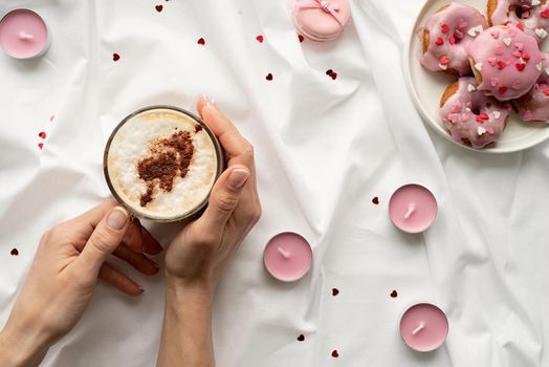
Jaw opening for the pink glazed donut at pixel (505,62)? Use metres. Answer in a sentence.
The pink glazed donut at pixel (505,62) is roughly 0.055 metres across.
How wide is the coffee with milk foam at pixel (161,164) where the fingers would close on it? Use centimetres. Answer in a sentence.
The estimated width of the coffee with milk foam at pixel (161,164) is 7.8 centimetres.
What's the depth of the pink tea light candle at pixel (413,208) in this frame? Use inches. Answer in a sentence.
The camera is separated from the pink tea light candle at pixel (413,208) by 32.1 inches.
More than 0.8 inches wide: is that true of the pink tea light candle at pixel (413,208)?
Yep
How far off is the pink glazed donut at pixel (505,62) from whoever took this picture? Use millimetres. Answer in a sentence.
The distance between the lens and the pink glazed donut at pixel (505,62) is 776 millimetres.
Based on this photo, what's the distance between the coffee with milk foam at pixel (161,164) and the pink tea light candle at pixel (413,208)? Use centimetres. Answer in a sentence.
The real-world distance between the coffee with milk foam at pixel (161,164) and the pink tea light candle at pixel (413,208) is approximately 21.1 centimetres.
